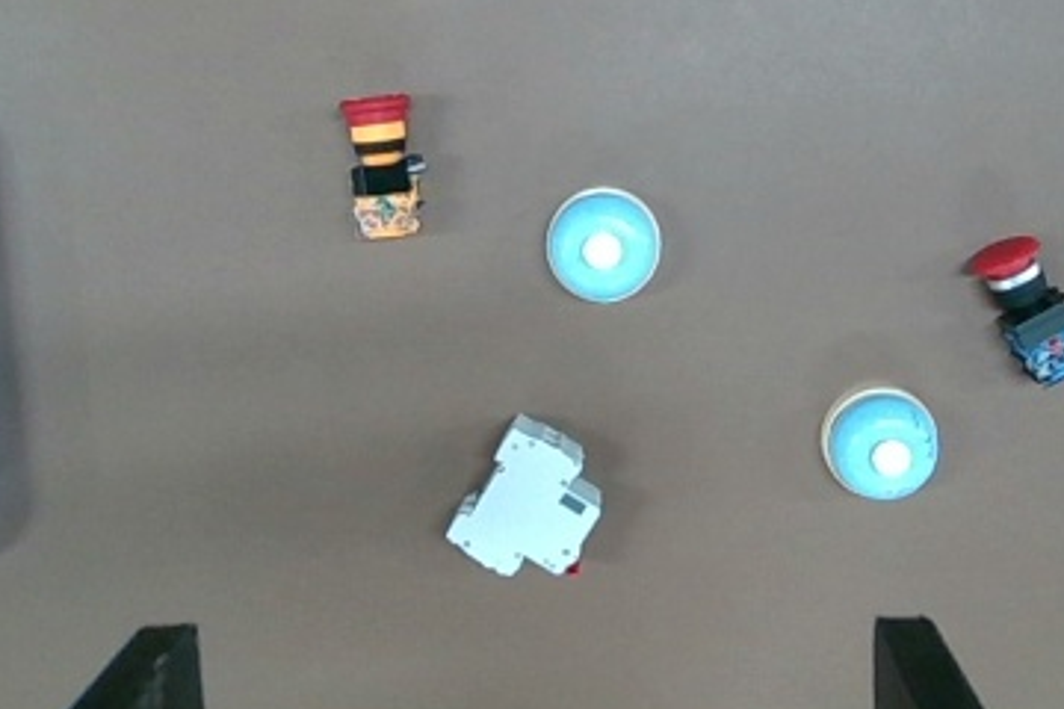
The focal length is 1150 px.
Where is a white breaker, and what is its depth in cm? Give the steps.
Pixel: (521, 497)
Endpoints: (494, 571), (575, 443)
Apparent span = √((575 − 494)² + (571 − 443)²) = 151 px
True span ≈ 8.3 cm
Depth = focal length × true span ÷ apparent span = 1150 × 8.3 ÷ 151 = 63.2 cm
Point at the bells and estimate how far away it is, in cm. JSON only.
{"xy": [601, 246], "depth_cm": 61.7}
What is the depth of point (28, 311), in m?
0.659
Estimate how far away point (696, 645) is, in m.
0.673
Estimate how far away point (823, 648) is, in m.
0.672
